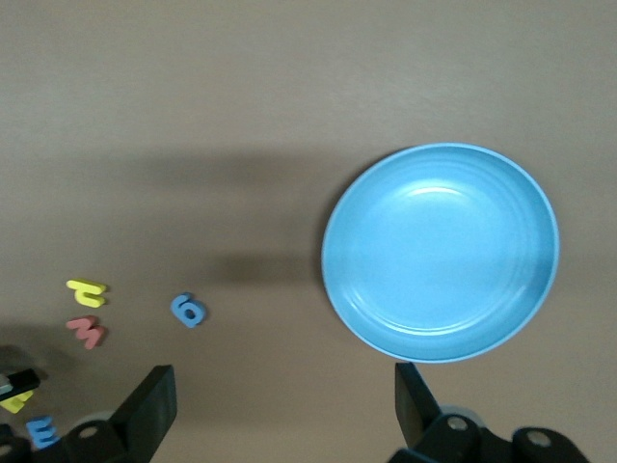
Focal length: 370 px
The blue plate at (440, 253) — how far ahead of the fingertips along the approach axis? 173 mm
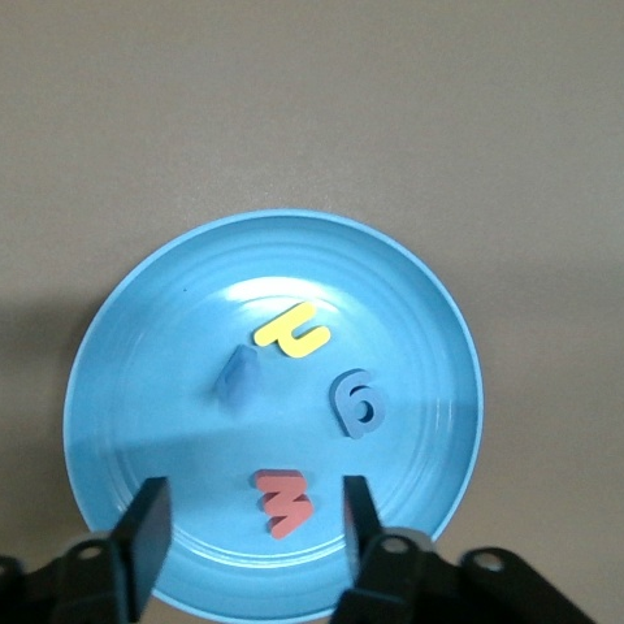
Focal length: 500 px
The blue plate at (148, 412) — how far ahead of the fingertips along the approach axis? 76 mm
